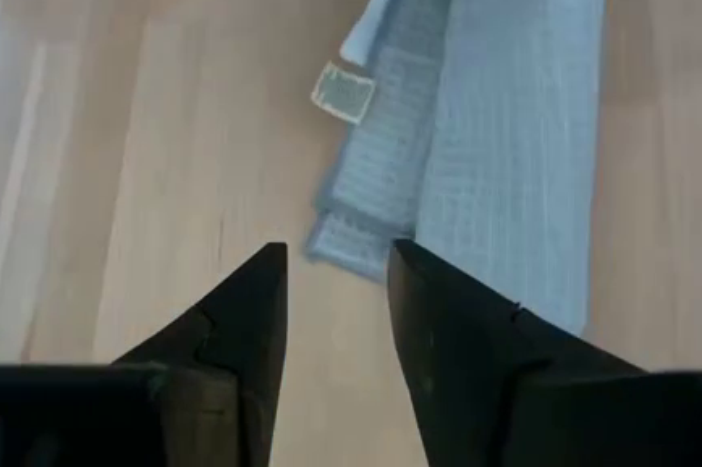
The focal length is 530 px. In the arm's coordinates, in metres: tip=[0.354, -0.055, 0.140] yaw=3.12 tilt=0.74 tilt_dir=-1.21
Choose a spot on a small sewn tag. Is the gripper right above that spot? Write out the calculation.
Small sewn tag: at (346, 91)
Spot straight below the gripper: (412, 320)
Gap right in the image ≈ -0.025 m
Gap up in the image ≈ 0.120 m
Image right, in the arm's axes = (cos(yaw), sin(yaw)) = (cos(3.12), sin(3.12)) = (-1.000, 0.022)
Image up, in the arm's axes = (-sin(yaw), cos(yaw)) = (-0.022, -1.000)
Move = gap right × image right + gap up × image up = -0.025 × (-1.000, 0.022) + 0.120 × (-0.022, -1.000) = (0.022, -0.121) m
Target = tip + move = (0.354, -0.055) + (0.022, -0.121) = (0.376, -0.176) m
Length of the move = √(0.022² + (-0.121)²) = 0.123 m
Lined up (within 0.02 m)? 0.123 ≥ 0.02, so no
